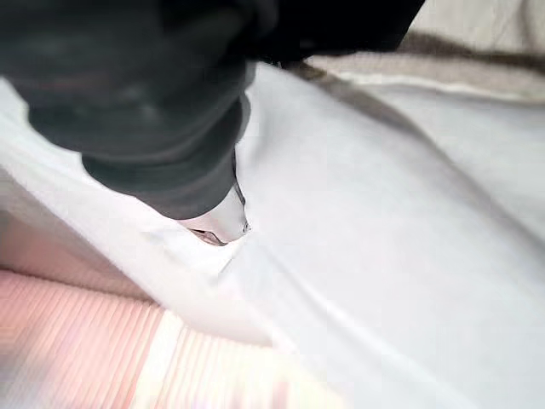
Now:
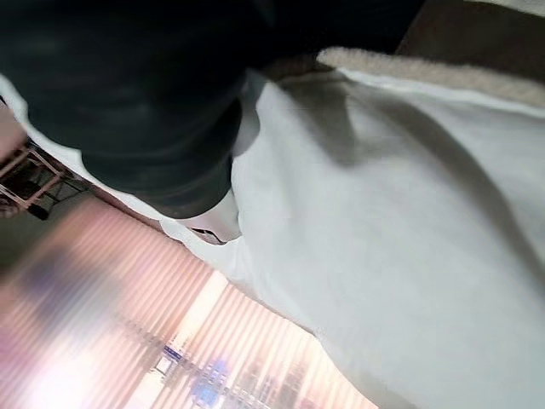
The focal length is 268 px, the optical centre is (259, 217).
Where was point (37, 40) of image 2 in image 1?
on the gripper
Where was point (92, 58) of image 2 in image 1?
on the gripper
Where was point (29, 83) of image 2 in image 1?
on the gripper
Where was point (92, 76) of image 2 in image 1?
on the gripper
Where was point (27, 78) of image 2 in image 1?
on the gripper
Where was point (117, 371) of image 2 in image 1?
out of view
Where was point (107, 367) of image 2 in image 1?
out of view
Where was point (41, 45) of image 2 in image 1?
on the gripper
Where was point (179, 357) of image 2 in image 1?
out of view
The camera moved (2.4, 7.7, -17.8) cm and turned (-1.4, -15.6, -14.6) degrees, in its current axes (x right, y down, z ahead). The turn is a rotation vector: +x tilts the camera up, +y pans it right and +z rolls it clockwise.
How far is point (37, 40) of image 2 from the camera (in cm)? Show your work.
In image 1: it moves with the camera, so can't triangulate
Depth by eye: about 5.5 cm
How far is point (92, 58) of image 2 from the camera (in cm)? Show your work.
In image 1: it moves with the camera, so can't triangulate
Depth by eye: about 5.8 cm
